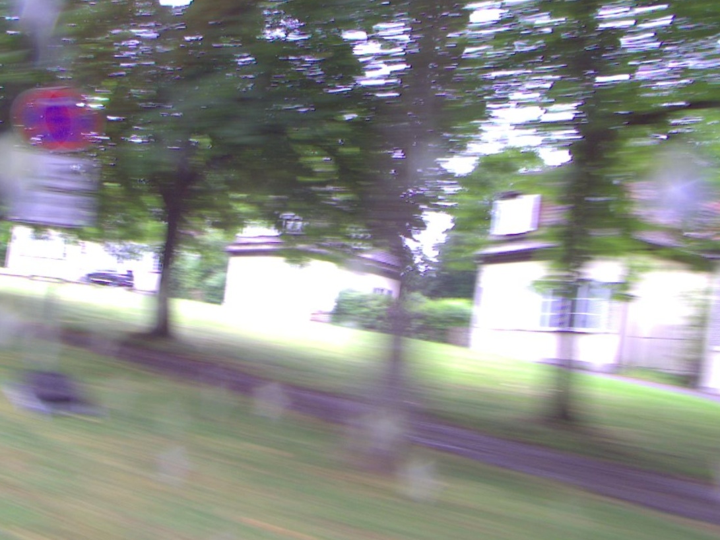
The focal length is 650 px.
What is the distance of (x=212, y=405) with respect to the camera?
692cm

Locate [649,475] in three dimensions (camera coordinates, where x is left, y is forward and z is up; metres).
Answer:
(-3.11, 7.25, -2.15)

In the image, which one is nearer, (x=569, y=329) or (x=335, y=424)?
(x=335, y=424)

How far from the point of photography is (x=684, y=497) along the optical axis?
20.6 feet

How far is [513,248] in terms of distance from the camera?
2664 cm

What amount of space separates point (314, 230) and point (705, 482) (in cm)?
1116

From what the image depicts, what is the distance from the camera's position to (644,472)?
746 cm

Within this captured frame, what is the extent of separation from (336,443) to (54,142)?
3.94m

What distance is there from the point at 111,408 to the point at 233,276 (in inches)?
1492

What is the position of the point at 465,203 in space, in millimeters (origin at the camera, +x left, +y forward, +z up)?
(-2262, 14734, 1362)

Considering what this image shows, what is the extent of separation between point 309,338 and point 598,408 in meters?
9.88

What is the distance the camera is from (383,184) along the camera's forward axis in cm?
536

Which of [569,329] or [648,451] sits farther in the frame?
[569,329]

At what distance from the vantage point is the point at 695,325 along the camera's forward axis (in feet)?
66.7

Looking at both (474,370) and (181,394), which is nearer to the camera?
(181,394)

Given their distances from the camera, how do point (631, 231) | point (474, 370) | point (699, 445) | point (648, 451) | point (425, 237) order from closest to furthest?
point (425, 237)
point (648, 451)
point (699, 445)
point (631, 231)
point (474, 370)

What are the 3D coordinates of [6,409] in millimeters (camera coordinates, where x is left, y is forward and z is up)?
(3217, 5563, -1213)

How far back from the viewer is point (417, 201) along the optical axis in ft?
17.0

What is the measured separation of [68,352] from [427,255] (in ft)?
21.8

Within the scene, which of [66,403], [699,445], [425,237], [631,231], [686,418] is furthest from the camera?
[631,231]

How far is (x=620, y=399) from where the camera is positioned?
13013mm

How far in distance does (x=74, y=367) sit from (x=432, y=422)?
16.4 ft

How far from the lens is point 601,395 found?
1342cm
